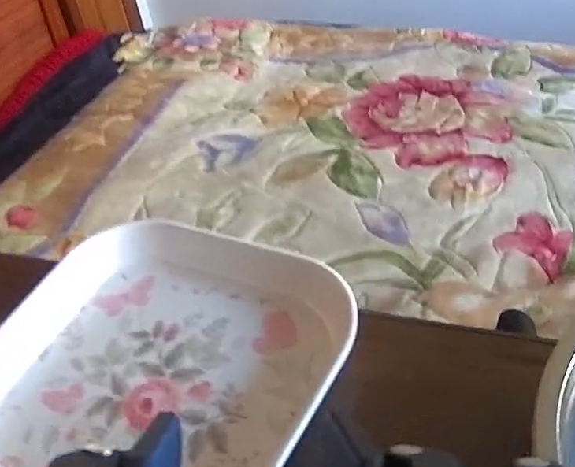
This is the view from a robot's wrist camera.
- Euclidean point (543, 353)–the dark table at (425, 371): 1.9 inches.
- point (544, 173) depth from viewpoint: 28.6 inches.
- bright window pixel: Not in frame.
